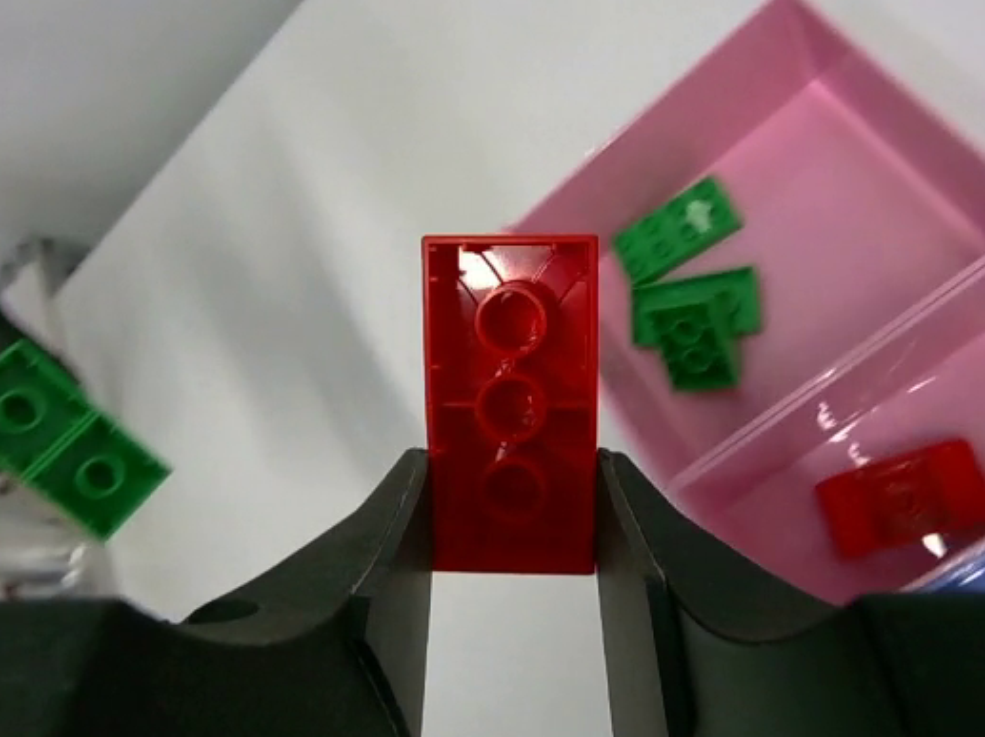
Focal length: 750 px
Going by the photo, to move the green brick at (662, 240) to where the wide pink bin at (938, 311) is, would you go right or left? right
to bring the green brick at (662, 240) to the wide pink bin at (938, 311), closer to camera or farther from camera? closer
Quick check: is the green brick at (662, 240) less than 1 cm wide? No
